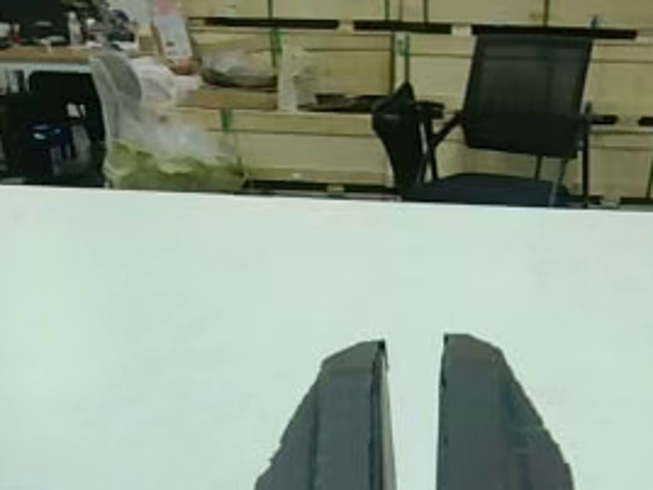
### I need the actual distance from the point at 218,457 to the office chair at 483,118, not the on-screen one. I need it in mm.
Roughly 2394 millimetres

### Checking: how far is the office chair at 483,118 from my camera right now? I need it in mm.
Roughly 2545 millimetres

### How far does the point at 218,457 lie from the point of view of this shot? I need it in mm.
Roughly 279 millimetres

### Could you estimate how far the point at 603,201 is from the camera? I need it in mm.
Roughly 2695 millimetres

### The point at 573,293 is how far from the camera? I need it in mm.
Roughly 456 millimetres

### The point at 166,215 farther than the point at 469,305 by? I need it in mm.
Roughly 227 millimetres

